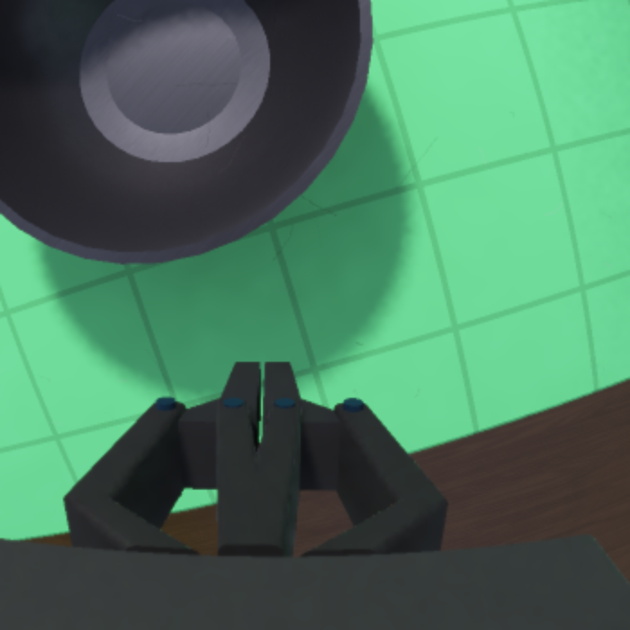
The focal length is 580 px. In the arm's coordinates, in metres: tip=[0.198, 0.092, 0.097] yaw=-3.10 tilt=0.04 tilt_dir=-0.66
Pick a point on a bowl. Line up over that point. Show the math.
Bowl: at (150, 105)
Going straight down, the gripper lands at: (268, 355)
Gap right in the image: about -0.038 m
Gap up in the image: about 0.084 m
Image right, in the arm's axes = (cos(yaw), sin(yaw)) = (cos(-3.10), sin(-3.10)) = (-0.999, -0.042)
Image up, in the arm's axes = (-sin(yaw), cos(yaw)) = (0.042, -0.999)
Move = gap right * image right + gap up * image up = -0.038 * (-0.999, -0.042) + 0.084 * (0.042, -0.999) = (0.041, -0.082) m
Goal = tip + move = (0.198, 0.092) + (0.041, -0.082) = (0.239, 0.010) m
Distance to move = sqrt(0.041^2 + (-0.082)^2) = 0.092 m
Lined up before the move (within 0.02 m)? 0.092 >= 0.02, so no
